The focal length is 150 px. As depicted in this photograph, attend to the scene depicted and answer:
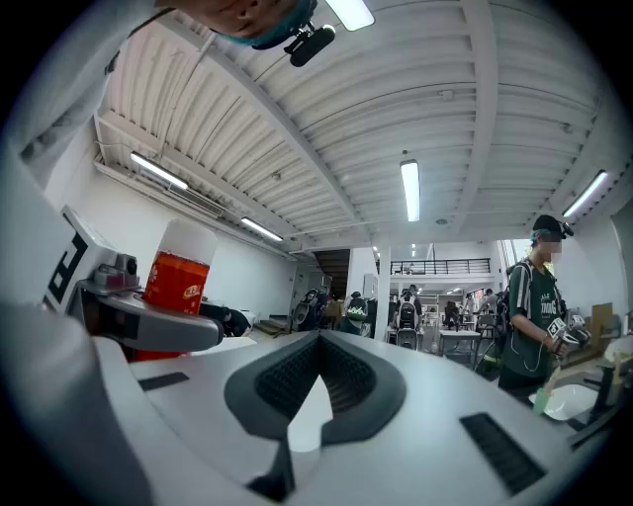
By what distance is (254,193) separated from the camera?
262.2 centimetres

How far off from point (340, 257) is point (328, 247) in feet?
2.318

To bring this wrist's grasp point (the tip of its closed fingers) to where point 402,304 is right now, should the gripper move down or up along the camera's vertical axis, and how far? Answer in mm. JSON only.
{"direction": "down", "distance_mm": 739}

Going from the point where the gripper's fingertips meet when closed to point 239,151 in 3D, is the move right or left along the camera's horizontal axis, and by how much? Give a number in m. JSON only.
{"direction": "left", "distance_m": 1.099}

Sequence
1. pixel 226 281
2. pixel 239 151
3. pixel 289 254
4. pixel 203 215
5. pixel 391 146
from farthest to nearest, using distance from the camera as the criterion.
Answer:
pixel 289 254
pixel 226 281
pixel 203 215
pixel 239 151
pixel 391 146

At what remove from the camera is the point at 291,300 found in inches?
230.75

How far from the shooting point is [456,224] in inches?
95.18

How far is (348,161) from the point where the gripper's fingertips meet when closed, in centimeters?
211.8

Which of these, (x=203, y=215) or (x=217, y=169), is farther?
(x=203, y=215)

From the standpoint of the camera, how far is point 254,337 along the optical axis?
3303mm

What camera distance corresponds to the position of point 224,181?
2.277m

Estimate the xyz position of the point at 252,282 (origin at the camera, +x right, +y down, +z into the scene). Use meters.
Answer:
(-2.083, 0.810, 4.481)

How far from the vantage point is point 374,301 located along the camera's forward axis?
10.570 ft

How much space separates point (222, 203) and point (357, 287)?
161.67 inches

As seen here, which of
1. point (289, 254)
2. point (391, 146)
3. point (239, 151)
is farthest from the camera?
point (289, 254)

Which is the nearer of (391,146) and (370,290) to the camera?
(391,146)

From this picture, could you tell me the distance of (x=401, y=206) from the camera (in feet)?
7.840

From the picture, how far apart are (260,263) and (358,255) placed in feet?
10.268

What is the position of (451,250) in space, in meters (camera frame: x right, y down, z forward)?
(6.987, -0.321, 6.368)

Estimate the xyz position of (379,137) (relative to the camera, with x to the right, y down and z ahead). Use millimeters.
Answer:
(669, -1313, 1333)

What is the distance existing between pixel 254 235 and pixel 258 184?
2.470 m

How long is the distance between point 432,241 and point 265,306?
5.182 meters

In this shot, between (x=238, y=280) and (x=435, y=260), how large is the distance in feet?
30.287

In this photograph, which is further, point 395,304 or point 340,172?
point 395,304

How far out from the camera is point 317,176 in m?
1.823

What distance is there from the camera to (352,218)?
2701mm

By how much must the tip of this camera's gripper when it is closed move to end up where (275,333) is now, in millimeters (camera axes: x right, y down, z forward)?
(-1196, 2096, 3725)
